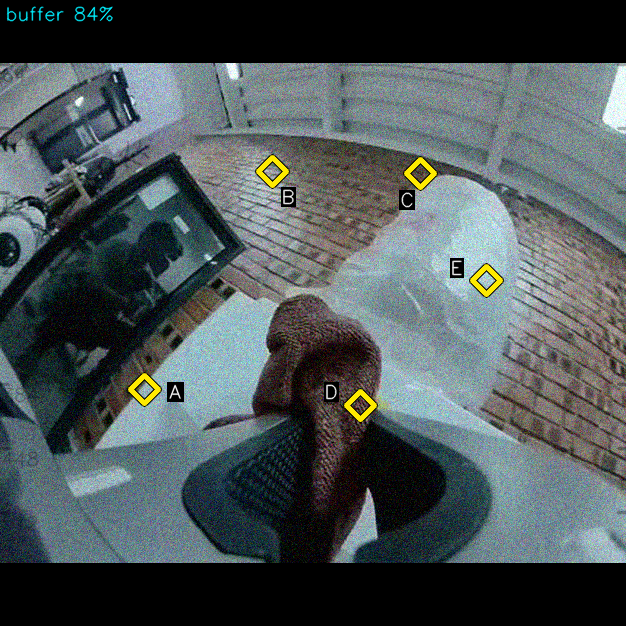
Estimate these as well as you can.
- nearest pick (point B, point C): Point C
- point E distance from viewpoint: 21.2 cm
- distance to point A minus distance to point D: 6.0 cm
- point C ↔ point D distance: 146.6 cm
